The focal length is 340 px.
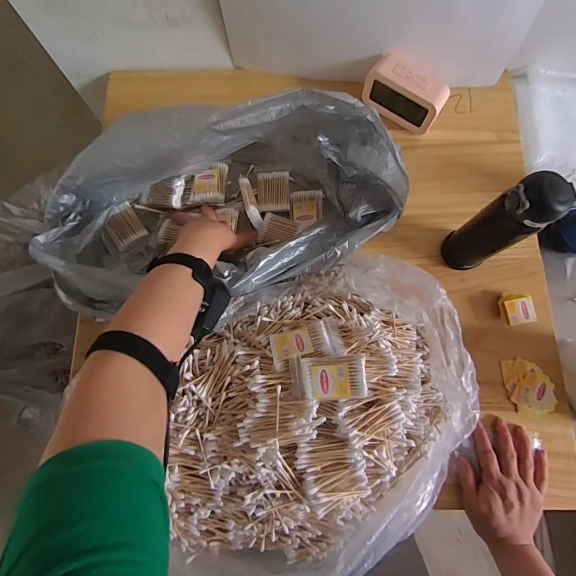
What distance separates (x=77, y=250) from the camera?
18.58 inches

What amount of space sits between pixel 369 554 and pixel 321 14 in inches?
29.13

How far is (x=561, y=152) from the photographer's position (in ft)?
2.167

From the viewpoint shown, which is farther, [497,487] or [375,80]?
[375,80]

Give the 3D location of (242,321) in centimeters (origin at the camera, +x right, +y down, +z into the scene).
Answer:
(-6.4, 4.8, 49.1)

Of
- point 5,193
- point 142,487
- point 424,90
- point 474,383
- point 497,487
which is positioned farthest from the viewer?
point 5,193

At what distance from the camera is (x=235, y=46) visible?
0.620 m

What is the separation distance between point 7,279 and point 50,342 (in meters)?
0.355

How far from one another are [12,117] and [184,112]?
49.54 inches

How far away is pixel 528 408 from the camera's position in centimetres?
52.6

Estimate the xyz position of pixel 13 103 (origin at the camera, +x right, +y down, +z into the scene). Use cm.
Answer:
(-100.9, -67.8, 126.4)

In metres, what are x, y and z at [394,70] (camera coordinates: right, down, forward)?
(0.179, -0.364, 0.575)

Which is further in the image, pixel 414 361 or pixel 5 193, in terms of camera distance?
pixel 5 193

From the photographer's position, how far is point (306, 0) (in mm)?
508

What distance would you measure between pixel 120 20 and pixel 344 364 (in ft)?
2.180

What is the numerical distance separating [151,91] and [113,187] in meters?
0.279

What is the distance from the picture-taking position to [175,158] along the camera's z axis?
1.602ft

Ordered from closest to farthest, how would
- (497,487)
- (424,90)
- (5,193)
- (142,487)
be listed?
(142,487) < (497,487) < (424,90) < (5,193)

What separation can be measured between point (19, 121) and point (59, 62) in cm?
83.9

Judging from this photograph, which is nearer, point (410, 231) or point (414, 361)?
point (414, 361)

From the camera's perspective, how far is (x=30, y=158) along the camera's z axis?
3.928ft

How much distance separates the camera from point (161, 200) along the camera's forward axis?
57.9 centimetres

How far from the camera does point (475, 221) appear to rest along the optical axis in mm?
518
